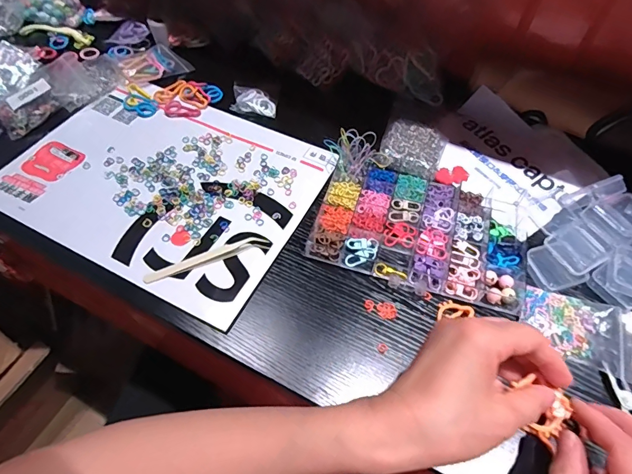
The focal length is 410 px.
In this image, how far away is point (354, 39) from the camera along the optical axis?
1.749 ft

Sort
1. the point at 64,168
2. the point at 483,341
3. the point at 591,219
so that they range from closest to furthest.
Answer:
the point at 483,341 < the point at 591,219 < the point at 64,168

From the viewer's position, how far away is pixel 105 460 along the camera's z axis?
0.246 m

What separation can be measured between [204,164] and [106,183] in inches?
4.20

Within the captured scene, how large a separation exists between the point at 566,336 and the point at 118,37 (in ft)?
2.190

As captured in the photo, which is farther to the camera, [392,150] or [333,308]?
[392,150]

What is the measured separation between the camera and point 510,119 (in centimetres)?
51.8

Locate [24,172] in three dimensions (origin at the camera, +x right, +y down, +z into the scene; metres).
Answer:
(-0.331, -0.073, 0.461)

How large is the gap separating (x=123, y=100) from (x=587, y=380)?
59.2 cm

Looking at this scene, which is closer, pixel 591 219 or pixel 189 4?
pixel 591 219

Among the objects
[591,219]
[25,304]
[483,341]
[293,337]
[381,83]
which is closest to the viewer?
[483,341]

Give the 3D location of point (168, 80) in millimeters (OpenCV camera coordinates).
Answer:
(-199, -211, 548)

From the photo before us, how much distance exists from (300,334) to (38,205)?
0.318 m

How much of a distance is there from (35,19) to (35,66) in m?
0.110

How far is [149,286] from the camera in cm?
38.2

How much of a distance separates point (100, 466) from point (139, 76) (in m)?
0.462

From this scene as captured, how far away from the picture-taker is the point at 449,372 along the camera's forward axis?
24.4 centimetres

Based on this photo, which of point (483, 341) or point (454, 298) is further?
point (454, 298)

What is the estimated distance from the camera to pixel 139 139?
0.485 meters

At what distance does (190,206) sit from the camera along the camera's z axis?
435 millimetres

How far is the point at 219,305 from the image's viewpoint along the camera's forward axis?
37.2cm

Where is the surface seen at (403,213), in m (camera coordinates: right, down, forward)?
(0.093, -0.025, 0.433)

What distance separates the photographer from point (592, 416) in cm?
28.0
